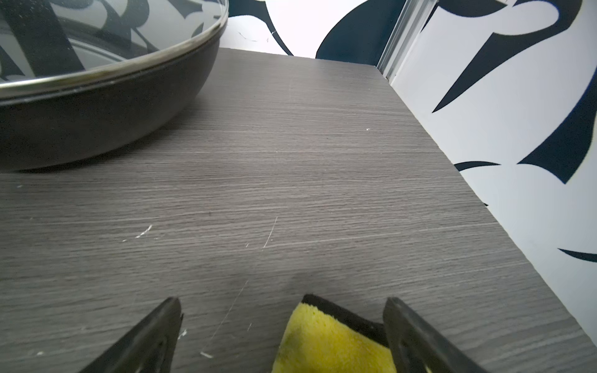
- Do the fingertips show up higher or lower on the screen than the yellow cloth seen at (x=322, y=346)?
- In the image, the fingertips appear higher than the yellow cloth seen at (x=322, y=346).
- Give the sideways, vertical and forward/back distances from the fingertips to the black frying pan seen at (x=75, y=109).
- It's 4.5 inches to the left, 2.9 inches up and 2.0 inches forward.
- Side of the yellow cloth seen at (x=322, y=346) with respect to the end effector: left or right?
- I'm going with right.
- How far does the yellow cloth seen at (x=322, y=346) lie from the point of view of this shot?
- Close to 4.2 inches.
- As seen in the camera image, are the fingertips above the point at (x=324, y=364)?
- Yes.
